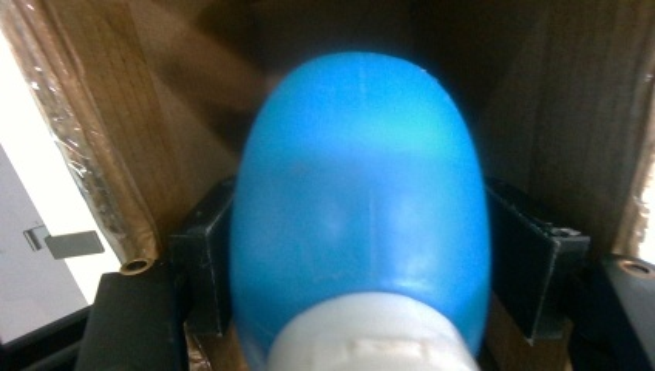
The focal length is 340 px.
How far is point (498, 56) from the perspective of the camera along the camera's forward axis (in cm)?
10.5

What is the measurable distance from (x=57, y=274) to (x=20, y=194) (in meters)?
0.09

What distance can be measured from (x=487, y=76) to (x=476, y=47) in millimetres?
14

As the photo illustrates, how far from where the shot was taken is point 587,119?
0.07m

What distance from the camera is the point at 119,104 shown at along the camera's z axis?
6.4 centimetres

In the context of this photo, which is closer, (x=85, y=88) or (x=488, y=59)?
(x=85, y=88)

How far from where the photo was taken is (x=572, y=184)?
74mm

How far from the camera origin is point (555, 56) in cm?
8.0

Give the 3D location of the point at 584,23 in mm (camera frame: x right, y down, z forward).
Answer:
(54, -34, 71)

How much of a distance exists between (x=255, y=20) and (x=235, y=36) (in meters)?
0.06

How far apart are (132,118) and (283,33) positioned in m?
0.15

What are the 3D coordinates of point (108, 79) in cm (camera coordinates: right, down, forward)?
(-4.1, -2.0, 6.2)

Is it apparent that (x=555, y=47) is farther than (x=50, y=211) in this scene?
No

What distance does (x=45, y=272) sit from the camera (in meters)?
0.32

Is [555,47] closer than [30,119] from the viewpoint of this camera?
Yes

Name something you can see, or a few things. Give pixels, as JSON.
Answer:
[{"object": "blue bottle", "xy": [359, 201]}]

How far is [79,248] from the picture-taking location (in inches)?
10.94

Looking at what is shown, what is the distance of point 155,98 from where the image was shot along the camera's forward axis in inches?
2.86
